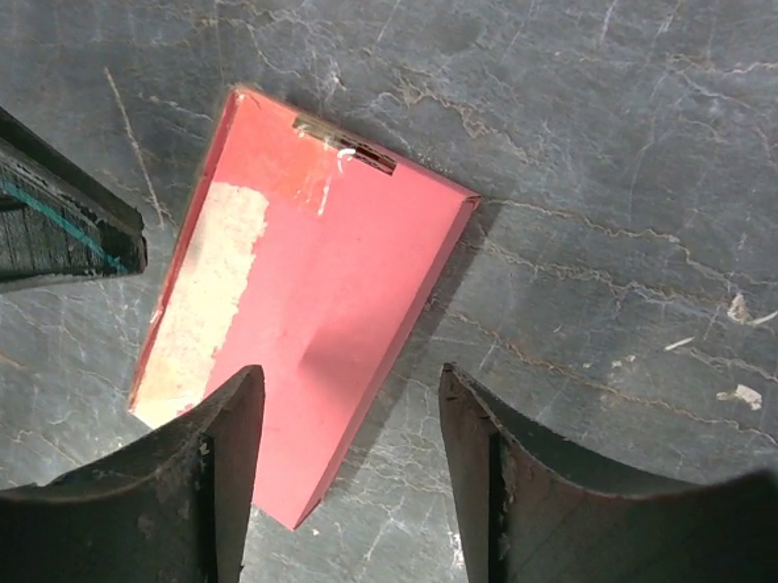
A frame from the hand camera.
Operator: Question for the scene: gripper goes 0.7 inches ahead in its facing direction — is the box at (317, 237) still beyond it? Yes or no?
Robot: yes
